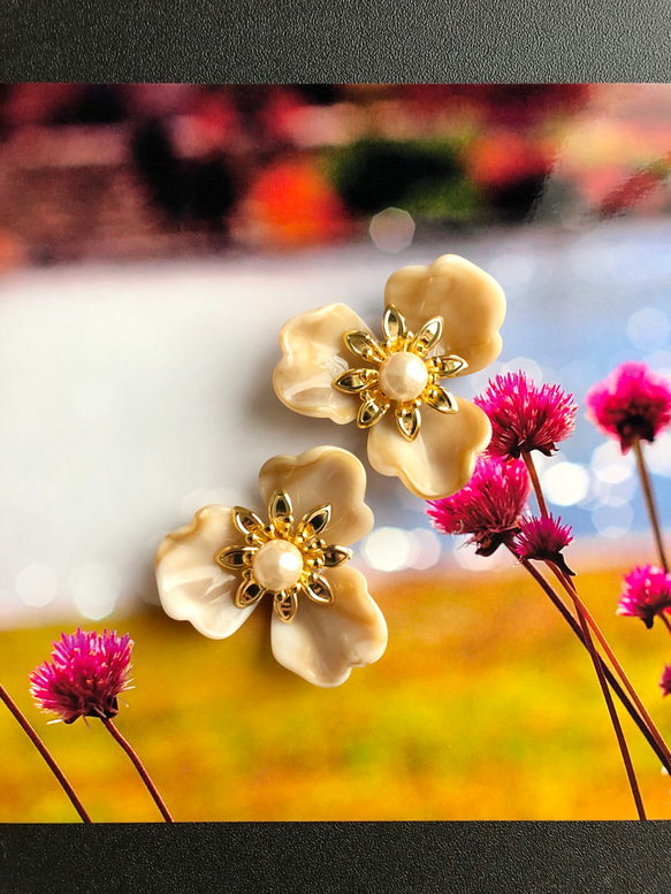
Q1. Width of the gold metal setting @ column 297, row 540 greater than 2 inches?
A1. No.

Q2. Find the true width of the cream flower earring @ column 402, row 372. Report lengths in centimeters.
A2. 3.1 centimeters.

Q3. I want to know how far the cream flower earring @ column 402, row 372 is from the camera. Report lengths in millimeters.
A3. 131 millimeters.

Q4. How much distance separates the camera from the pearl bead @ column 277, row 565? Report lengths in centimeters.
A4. 13.0 centimeters.

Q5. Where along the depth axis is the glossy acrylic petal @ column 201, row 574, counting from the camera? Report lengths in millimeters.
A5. 135 millimeters.

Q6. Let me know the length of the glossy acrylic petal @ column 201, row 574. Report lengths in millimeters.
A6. 18 millimeters.

